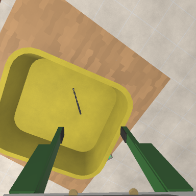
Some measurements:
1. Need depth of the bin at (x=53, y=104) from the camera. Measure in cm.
I'd estimate 23.8 centimetres.
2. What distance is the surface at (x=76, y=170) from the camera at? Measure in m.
I'd say 0.212 metres.
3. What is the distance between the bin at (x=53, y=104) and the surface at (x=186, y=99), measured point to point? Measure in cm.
About 27.0 centimetres.
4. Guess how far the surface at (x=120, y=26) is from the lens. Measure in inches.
The depth is 9.0 inches.
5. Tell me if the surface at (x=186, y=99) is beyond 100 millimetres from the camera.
Yes.
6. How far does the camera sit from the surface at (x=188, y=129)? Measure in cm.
I'd estimate 28.9 centimetres.
